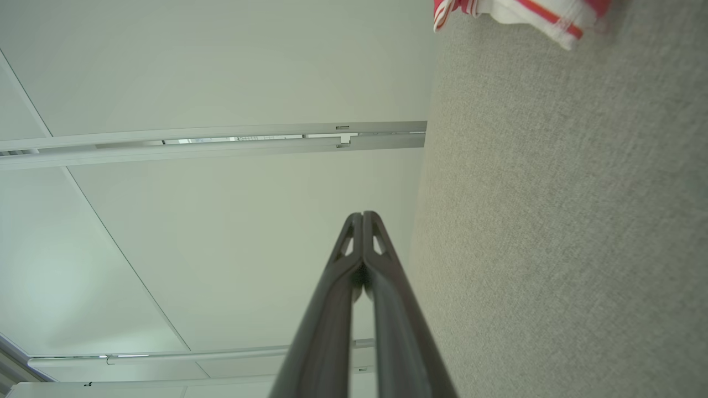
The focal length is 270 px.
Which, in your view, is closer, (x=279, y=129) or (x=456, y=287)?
(x=456, y=287)

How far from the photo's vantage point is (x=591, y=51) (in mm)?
126

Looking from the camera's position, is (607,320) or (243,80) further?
(243,80)

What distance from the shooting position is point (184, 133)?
64.1cm

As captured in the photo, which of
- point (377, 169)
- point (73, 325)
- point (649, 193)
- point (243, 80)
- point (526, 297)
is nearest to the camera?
point (649, 193)

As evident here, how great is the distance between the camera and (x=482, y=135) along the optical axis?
225 millimetres

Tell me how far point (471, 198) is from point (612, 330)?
0.137 metres

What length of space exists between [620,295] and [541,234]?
0.051m

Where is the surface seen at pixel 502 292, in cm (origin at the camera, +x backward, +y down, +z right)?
(-21.0, 7.4, 11.5)

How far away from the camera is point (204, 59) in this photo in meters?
0.568

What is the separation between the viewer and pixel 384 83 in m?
0.625

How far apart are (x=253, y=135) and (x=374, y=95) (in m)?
0.310

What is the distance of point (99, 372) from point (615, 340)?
1.715 metres

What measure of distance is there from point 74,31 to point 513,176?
2.712 ft

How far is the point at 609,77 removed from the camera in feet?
0.389

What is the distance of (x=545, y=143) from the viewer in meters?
0.158

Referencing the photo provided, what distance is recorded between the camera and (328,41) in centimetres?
56.9

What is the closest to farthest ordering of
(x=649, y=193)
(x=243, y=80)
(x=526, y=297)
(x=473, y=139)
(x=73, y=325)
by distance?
(x=649, y=193) < (x=526, y=297) < (x=473, y=139) < (x=243, y=80) < (x=73, y=325)

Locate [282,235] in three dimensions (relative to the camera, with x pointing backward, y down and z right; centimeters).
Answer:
(-81.8, 11.1, -21.6)

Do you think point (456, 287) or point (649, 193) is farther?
point (456, 287)

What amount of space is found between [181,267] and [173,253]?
2.35 inches

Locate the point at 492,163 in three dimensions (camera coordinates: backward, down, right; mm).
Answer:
(-212, -27, 108)

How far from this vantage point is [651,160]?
105 mm
